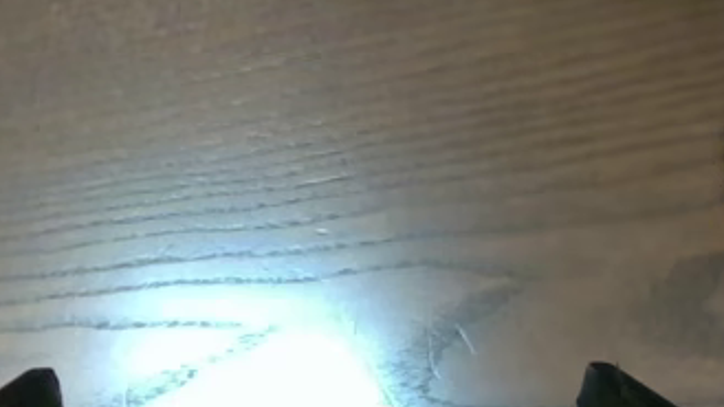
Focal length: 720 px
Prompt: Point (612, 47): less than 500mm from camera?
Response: Yes.

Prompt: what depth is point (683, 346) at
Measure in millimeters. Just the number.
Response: 258

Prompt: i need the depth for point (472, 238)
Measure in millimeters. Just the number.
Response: 246

